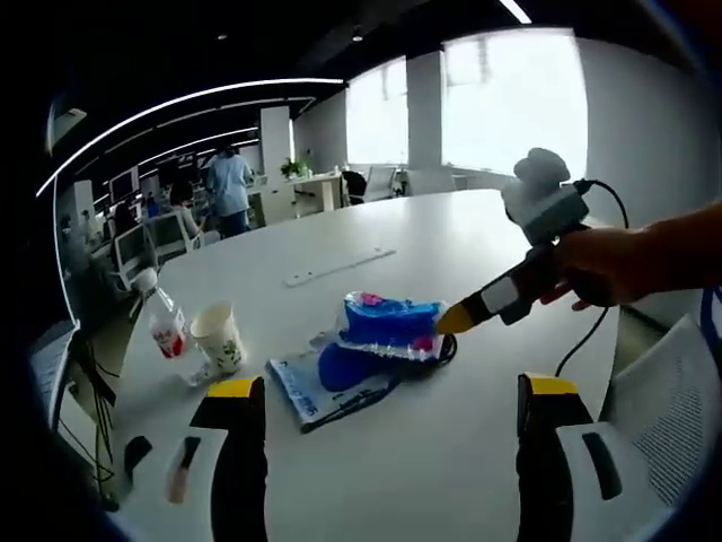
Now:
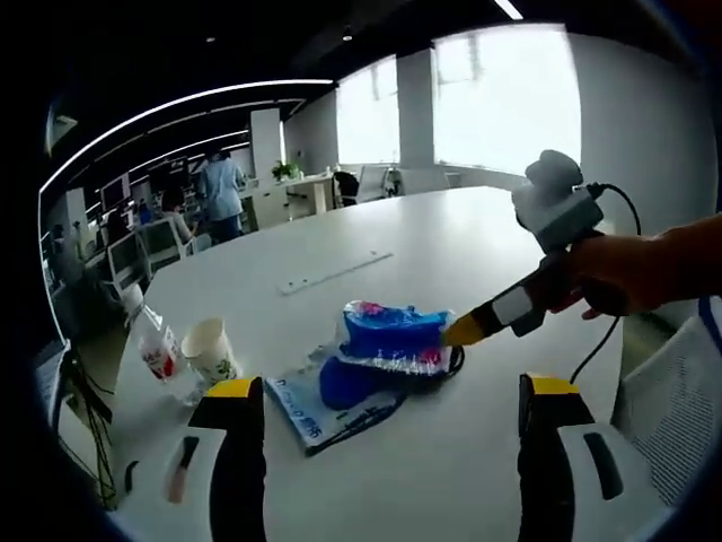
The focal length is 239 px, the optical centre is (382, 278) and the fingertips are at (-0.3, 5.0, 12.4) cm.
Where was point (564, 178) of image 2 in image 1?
[552, 175]
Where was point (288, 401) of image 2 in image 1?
[288, 381]
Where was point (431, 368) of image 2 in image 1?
[423, 355]
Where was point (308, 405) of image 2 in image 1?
[307, 386]
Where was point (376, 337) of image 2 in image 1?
[373, 324]
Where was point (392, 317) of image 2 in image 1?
[389, 307]
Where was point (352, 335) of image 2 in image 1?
[351, 322]
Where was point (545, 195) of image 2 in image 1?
[533, 191]
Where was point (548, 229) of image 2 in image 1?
[535, 223]
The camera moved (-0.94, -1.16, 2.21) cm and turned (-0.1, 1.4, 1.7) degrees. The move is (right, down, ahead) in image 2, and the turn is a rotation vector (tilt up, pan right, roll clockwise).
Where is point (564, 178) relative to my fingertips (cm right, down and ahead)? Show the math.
Same point in image 1: (552, 175)
Lens distortion: too large to triangulate
Depth ≈ 13.1 cm
Right of the camera ≈ 13.9 cm
Down from the camera ≈ -7.6 cm
Offset = (right, down, depth) − fingertips = (13.9, -7.6, 13.1) − (-0.3, 5.0, 12.4) = (14.2, -12.6, 0.7) cm
Between the fingers? no
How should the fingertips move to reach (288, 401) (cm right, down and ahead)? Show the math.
Same point in image 1: (288, 381)
Lens distortion: too large to triangulate
Depth ≈ 23.0 cm
Right of the camera ≈ -10.8 cm
Down from the camera ≈ 14.0 cm
Offset = (right, down, depth) − fingertips = (-10.8, 14.0, 23.0) − (-0.3, 5.0, 12.4) = (-10.5, 9.0, 10.6) cm
Between the fingers? no
